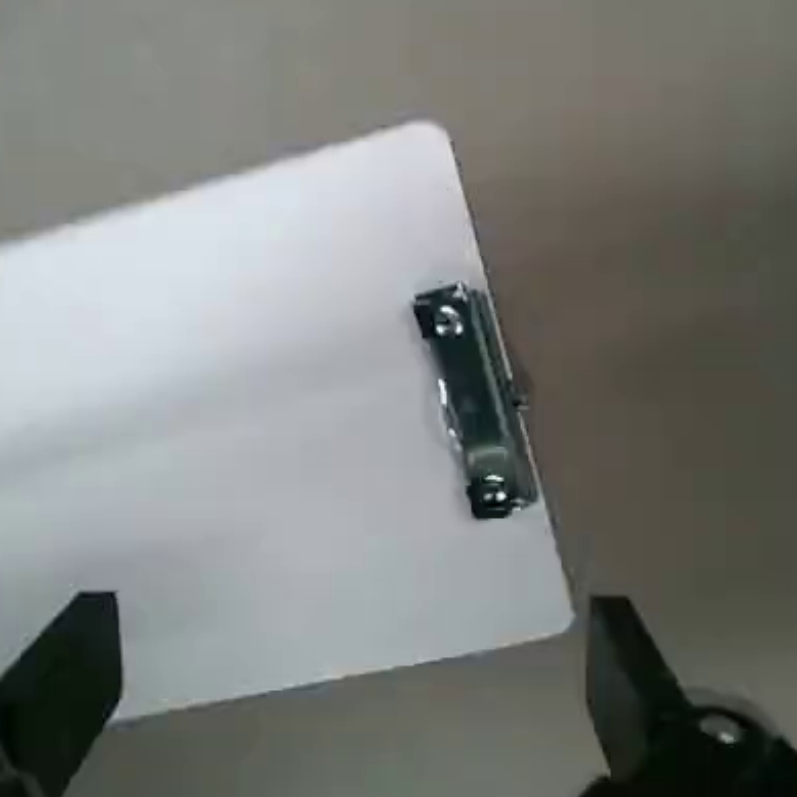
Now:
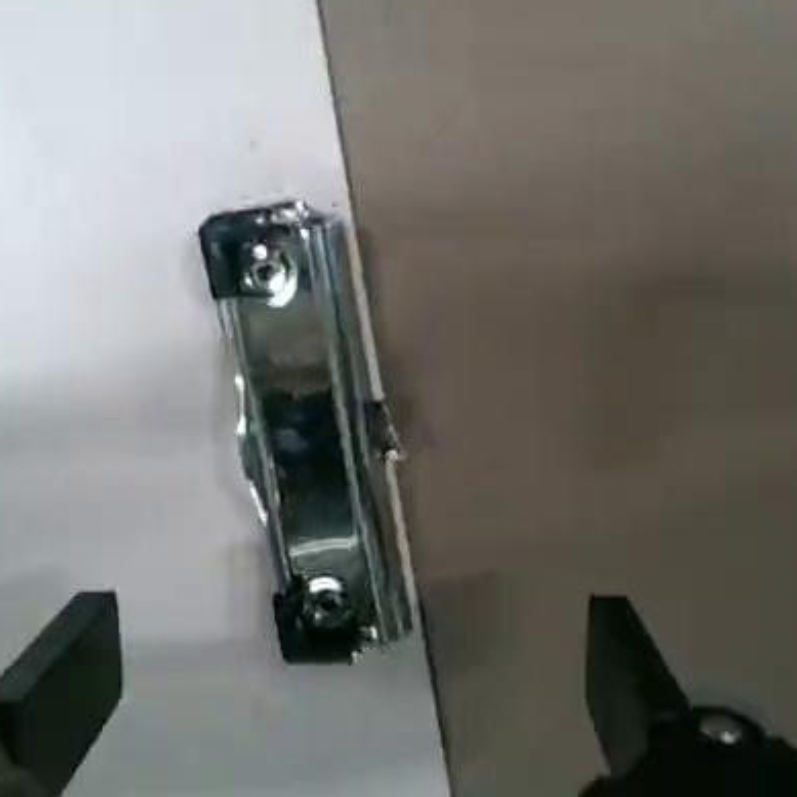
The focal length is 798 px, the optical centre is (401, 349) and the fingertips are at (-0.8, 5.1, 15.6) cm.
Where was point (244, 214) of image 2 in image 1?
[433, 293]
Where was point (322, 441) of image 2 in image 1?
[485, 403]
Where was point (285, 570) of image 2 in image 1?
[470, 474]
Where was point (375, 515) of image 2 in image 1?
[515, 435]
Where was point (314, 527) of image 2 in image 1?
[482, 443]
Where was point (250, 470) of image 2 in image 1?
[448, 421]
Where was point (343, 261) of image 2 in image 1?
[486, 311]
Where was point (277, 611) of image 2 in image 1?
[468, 495]
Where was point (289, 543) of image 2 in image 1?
[469, 453]
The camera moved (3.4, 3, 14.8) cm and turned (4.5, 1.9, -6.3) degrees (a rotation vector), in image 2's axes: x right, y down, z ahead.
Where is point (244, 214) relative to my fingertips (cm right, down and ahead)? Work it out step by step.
In image 1: (433, 293)
Lens distortion: small
With the camera's turn undone = (433, 293) rotated by (-4.5, -1.9, 6.3) degrees = (409, 358)
Disparity in x = 409 - 244 = 165 px
Pixels from centre = 409 - 401 = 8 px
Depth = (focal length * move right - pixels from centre * move ahead) / disparity = (798 * 3.4 - 8 * 14.8) / 165 = (2713.2 - 118.4) / 165 = 2594.8 / 165 = 15.7 cm
Right of the camera = (x - centre x) * depth / focal length = (244 - 401) * 15.7 / 798 = -3.1 cm
Down from the camera = (y - centre y) * depth / focal length = (214 - 349) * 15.7 / 798 = -2.7 cm
From the fingertips = (right, down, depth) - fingertips = (-3.1, -2.7, 15.7) - (-0.8, 5.1, 15.6) = (-2.3, -7.8, 0.1) cm
Would the fingertips close on that exact spot? no
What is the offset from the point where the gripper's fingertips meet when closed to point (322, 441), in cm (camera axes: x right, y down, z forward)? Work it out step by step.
In image 1: (485, 403)
Lens distortion: small
With the camera's turn undone = (485, 403) rotated by (-4.5, -1.9, 6.3) degrees = (449, 474)
Disparity in x = 449 - 322 = 127 px
Pixels from centre = 449 - 401 = 48 px
Depth = (focal length * move right - pixels from centre * move ahead) / disparity = (798 * 3.4 - 48 * 14.8) / 127 = (2713.2 - 710.4) / 127 = 2002.8 / 127 = 15.8 cm
Right of the camera = (x - centre x) * depth / focal length = (322 - 401) * 15.8 / 798 = -1.6 cm
Down from the camera = (y - centre y) * depth / focal length = (441 - 349) * 15.8 / 798 = 1.8 cm
From the fingertips = (right, down, depth) - fingertips = (-1.6, 1.8, 15.8) - (-0.8, 5.1, 15.6) = (-0.8, -3.3, 0.2) cm
Would the fingertips close on that exact spot? no
